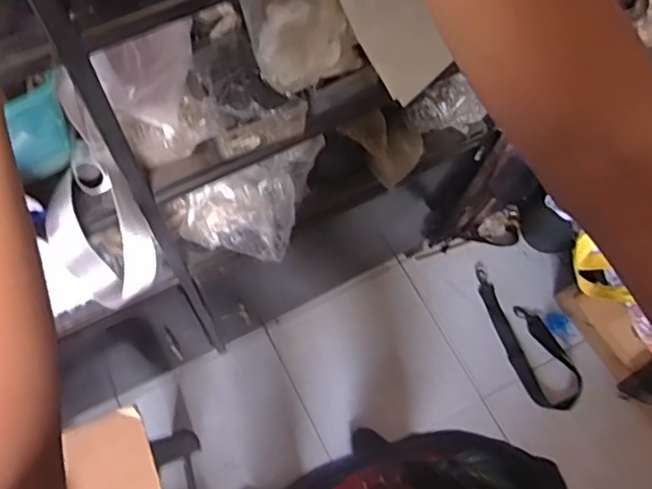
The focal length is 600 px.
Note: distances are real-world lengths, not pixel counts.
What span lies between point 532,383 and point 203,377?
32.22 inches

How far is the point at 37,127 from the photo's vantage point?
57.2 cm

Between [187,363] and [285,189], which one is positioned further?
[187,363]

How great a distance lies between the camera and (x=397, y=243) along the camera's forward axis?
63.44 inches

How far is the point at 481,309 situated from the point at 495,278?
8.9 cm

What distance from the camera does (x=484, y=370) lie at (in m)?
1.539

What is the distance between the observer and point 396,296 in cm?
159.2

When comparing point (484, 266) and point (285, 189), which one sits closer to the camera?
point (285, 189)

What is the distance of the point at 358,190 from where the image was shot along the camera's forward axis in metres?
1.516

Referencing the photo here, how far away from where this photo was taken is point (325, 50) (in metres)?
0.562

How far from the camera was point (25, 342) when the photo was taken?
0.230m

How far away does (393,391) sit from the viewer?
1.526 metres

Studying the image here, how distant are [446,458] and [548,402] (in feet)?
3.490

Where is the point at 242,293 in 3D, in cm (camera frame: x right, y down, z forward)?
(-21.5, 12.3, 151.4)

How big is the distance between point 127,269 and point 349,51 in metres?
0.337

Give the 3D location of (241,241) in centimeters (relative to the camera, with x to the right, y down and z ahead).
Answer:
(-12.7, -0.5, 88.4)

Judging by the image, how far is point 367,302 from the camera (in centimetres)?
158.7

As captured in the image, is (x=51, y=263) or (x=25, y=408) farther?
(x=51, y=263)

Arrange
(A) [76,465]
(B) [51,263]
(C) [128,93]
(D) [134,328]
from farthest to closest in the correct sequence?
(D) [134,328], (A) [76,465], (B) [51,263], (C) [128,93]

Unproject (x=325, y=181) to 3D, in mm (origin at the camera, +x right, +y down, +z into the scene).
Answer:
(-5, -162, 1540)

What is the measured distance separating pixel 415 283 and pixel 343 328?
0.226 m

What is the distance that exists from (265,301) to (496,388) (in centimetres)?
61.5

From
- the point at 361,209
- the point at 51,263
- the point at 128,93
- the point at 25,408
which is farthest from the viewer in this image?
the point at 361,209
